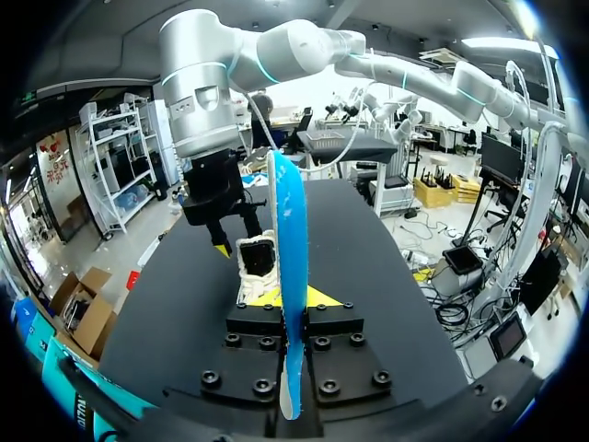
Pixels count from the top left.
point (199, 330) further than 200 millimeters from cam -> Yes
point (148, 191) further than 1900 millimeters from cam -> Yes
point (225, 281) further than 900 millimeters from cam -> No
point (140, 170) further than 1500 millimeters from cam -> Yes
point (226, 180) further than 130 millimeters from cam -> Yes
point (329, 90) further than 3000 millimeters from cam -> Yes
